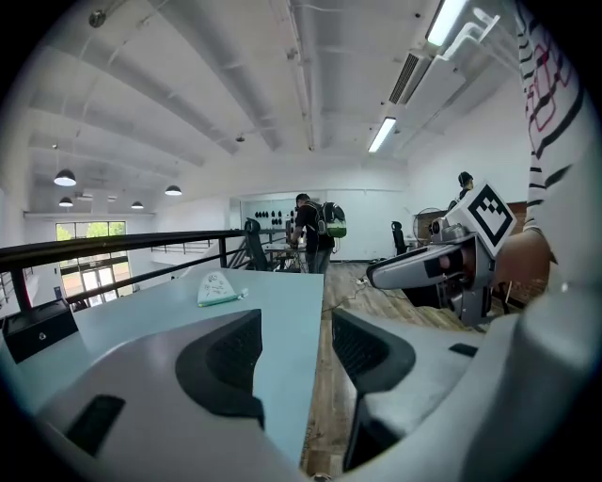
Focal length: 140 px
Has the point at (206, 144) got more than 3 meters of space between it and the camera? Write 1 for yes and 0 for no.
1
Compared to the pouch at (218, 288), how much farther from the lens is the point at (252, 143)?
3.37 meters.
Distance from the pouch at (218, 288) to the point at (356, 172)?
4.59 meters.
